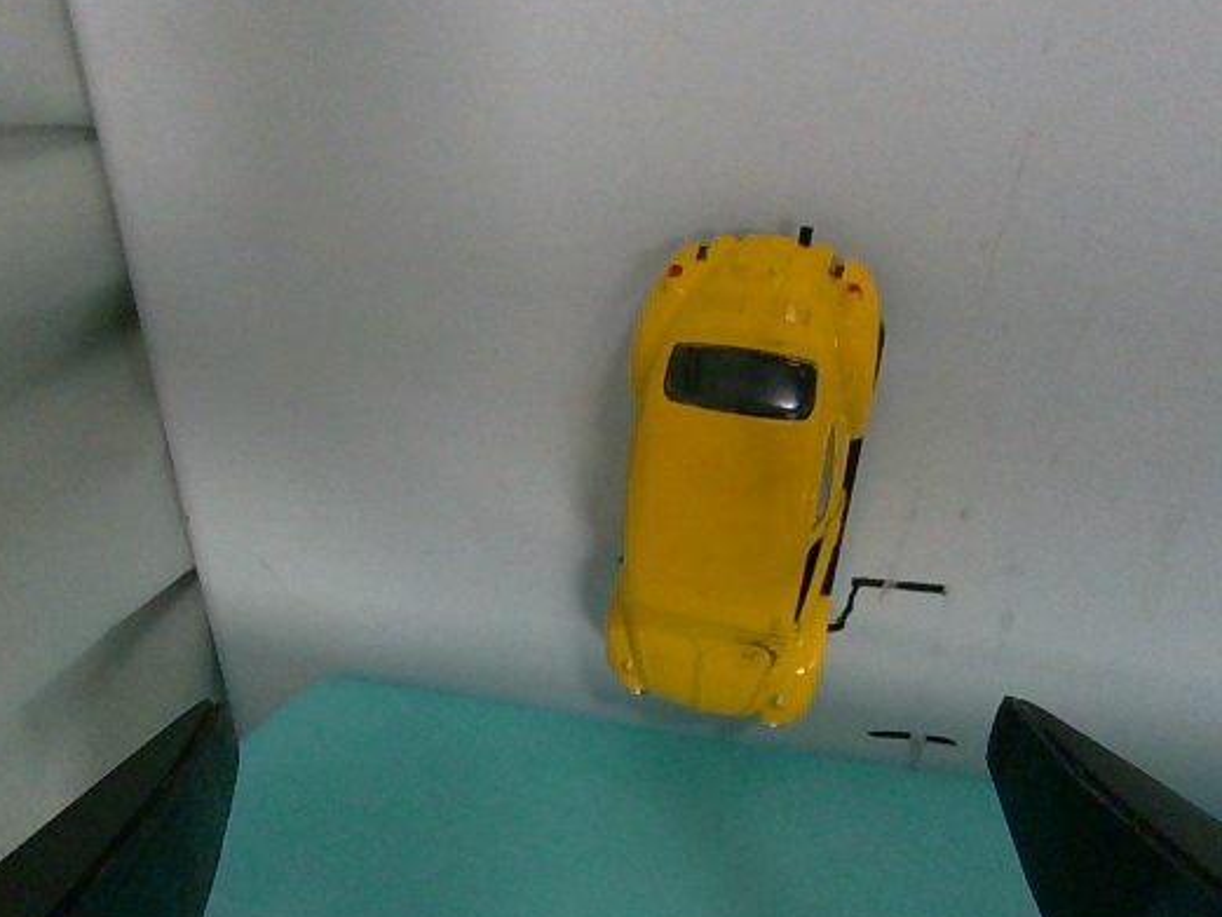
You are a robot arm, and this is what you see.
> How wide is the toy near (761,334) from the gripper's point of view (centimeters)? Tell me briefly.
To grasp the toy near (761,334), the gripper must open about 4.3 cm.
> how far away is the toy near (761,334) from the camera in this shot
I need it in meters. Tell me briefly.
The toy near (761,334) has a depth from the camera of 0.168 m.
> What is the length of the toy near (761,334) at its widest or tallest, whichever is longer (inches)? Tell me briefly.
The estimate for the length of the toy near (761,334) is 4.0 in.
